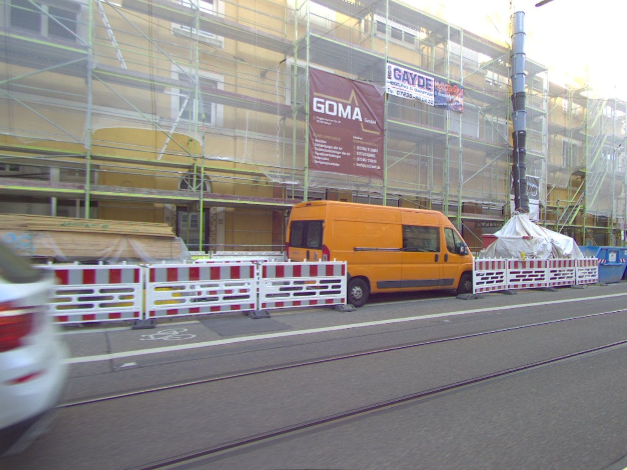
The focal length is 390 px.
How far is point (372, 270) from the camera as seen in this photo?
937 centimetres

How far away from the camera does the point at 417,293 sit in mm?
11304

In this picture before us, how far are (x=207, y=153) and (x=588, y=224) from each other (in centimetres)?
2142

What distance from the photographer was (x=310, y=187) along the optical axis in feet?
45.6

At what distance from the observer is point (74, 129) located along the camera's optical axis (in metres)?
10.1

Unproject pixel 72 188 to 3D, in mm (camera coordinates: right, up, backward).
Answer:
(-5371, 988, -8582)

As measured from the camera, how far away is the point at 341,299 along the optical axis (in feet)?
28.8

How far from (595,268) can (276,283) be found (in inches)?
544

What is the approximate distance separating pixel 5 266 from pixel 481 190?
1606cm

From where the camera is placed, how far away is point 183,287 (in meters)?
9.60

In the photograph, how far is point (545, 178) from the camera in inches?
862

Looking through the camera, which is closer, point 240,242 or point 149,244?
point 149,244

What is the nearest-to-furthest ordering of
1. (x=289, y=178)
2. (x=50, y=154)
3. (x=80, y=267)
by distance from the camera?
(x=80, y=267), (x=50, y=154), (x=289, y=178)

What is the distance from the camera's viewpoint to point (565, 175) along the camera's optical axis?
67.8 feet

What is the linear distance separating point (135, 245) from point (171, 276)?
122 centimetres

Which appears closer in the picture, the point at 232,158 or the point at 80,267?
the point at 80,267

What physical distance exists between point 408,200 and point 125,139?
983 centimetres

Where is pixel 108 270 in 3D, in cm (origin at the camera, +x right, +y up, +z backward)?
(-128, -22, -241)

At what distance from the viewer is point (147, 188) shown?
9.42 metres

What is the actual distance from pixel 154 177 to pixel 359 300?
6.81 meters

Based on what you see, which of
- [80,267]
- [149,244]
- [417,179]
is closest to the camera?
[80,267]

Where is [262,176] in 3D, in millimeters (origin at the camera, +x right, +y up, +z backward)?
(-1695, 1859, -12777)
